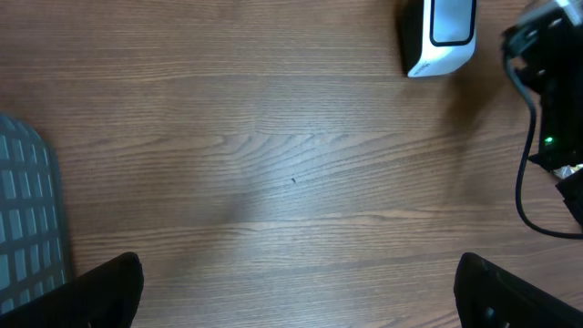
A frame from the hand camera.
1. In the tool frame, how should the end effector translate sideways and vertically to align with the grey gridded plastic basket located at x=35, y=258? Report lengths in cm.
left 24.9cm, down 13.3cm
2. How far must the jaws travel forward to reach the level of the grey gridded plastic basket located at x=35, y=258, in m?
0.142m
